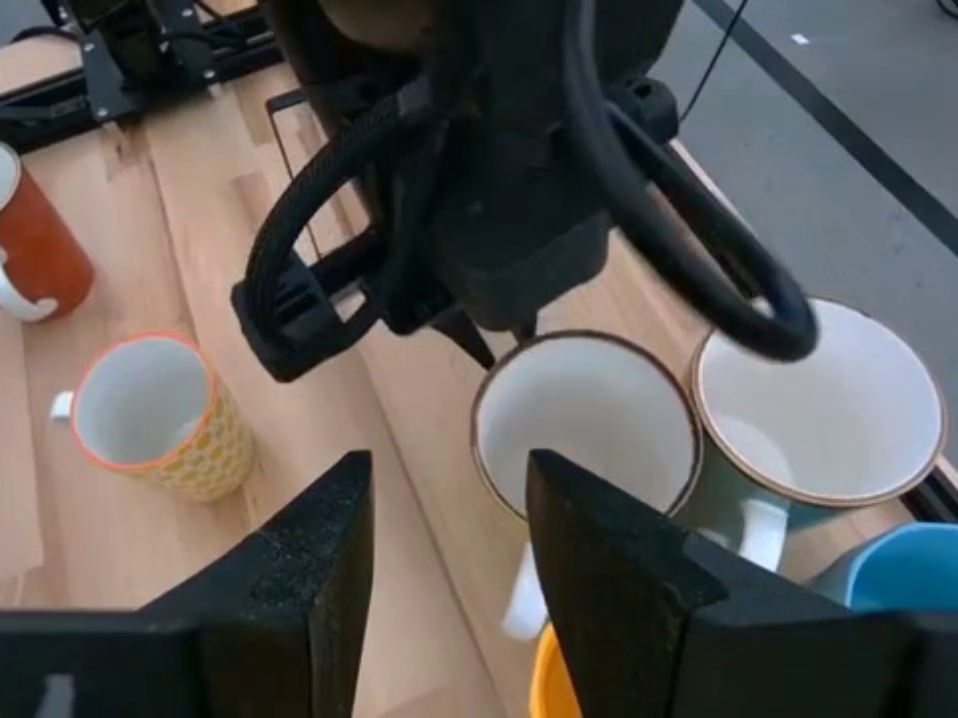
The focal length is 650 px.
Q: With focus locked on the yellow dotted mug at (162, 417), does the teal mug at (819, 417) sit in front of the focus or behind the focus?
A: In front of the focus.
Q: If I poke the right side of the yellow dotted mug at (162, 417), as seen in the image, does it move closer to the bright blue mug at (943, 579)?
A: No.
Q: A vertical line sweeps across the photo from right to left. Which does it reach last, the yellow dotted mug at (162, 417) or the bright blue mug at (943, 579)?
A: The yellow dotted mug.
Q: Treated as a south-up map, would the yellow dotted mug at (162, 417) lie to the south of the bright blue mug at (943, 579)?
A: Yes.
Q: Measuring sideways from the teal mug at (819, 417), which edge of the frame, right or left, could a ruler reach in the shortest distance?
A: Right.
